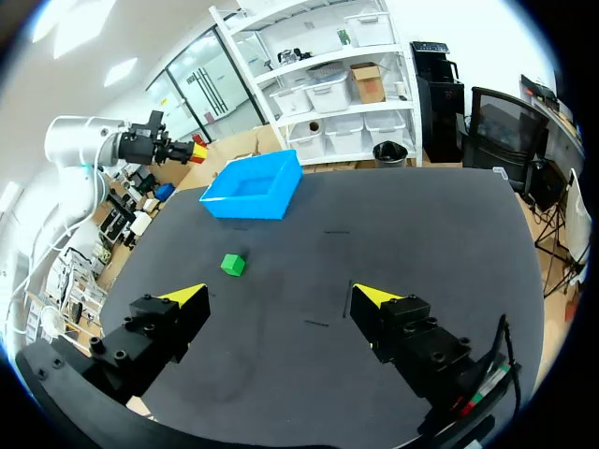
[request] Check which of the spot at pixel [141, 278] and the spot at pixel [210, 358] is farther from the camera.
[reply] the spot at pixel [141, 278]
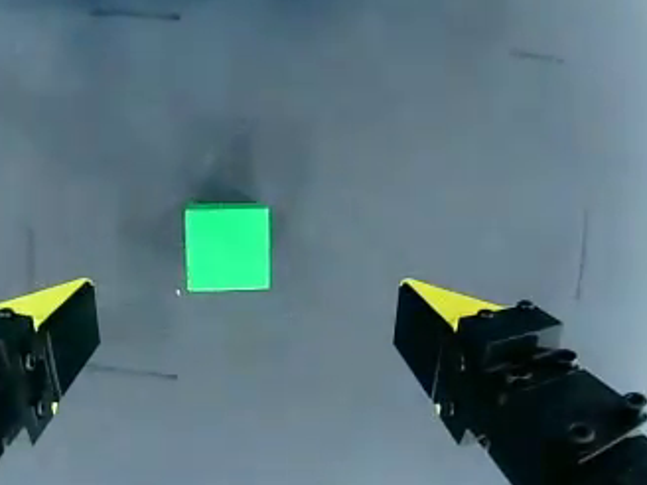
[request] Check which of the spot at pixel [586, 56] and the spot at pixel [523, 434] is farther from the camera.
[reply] the spot at pixel [586, 56]
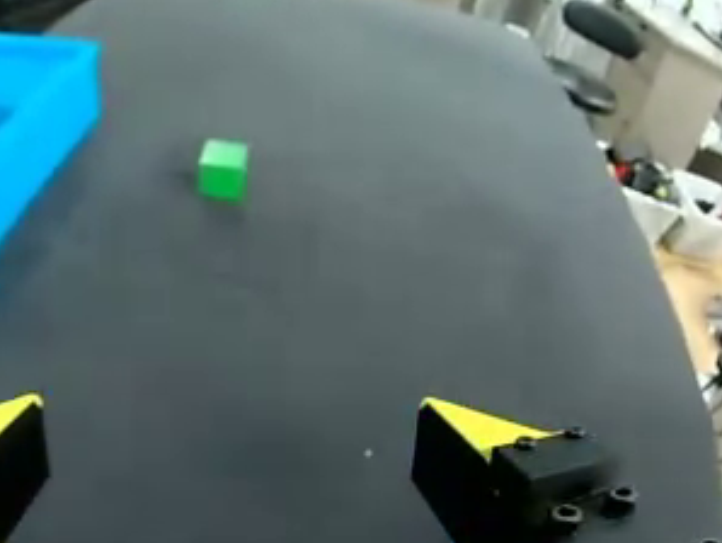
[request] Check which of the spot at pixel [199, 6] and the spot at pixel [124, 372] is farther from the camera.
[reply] the spot at pixel [199, 6]
